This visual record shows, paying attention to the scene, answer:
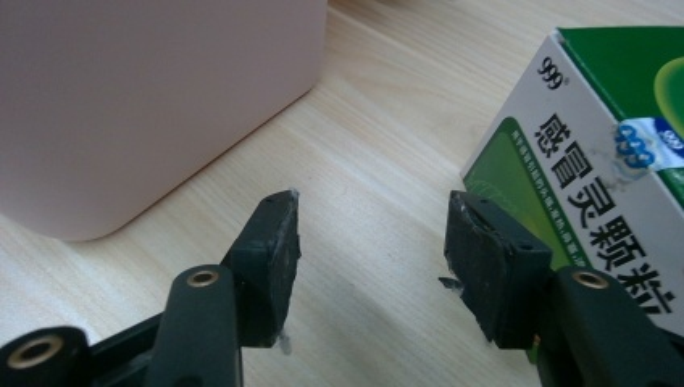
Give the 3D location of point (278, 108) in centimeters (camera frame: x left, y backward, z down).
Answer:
(3.1, -17.5, -4.3)

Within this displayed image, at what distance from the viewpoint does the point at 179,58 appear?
113 millimetres

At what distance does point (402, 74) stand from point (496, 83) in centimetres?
5.7

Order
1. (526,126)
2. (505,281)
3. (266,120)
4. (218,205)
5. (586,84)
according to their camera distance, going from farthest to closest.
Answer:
(266,120)
(218,205)
(526,126)
(586,84)
(505,281)

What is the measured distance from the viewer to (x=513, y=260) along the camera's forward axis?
6.8cm

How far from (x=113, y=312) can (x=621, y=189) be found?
0.161 meters

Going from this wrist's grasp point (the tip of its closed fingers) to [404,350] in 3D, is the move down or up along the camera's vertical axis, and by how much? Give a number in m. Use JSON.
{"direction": "down", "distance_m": 0.048}

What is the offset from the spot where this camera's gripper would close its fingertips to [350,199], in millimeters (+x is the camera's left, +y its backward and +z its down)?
(4, -44, -6)

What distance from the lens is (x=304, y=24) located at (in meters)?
0.153

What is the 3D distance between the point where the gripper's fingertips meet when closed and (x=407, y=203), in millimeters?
50

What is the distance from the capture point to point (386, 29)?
0.225 meters

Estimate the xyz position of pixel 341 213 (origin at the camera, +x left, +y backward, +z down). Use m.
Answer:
(0.000, -0.152, 0.008)

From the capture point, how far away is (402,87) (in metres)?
0.197

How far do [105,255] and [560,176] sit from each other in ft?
0.532

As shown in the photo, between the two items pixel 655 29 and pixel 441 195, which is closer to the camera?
pixel 655 29

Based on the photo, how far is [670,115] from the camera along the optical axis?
87 mm

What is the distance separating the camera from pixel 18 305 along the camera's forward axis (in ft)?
0.402

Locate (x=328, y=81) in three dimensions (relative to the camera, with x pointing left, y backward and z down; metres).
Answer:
(0.007, -0.195, -0.063)

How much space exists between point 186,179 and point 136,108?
0.046 meters

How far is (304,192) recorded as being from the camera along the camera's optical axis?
15.6 cm

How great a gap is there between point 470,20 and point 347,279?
0.205 metres

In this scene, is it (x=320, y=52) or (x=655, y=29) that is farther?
(x=320, y=52)

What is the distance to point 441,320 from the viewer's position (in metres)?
0.132

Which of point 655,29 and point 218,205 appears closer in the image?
point 655,29

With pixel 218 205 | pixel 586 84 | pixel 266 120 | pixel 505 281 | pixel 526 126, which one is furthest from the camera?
pixel 266 120

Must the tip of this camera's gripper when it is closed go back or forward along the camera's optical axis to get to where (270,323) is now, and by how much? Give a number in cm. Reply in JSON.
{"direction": "back", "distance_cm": 3.9}

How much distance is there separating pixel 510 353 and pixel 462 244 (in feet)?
0.218
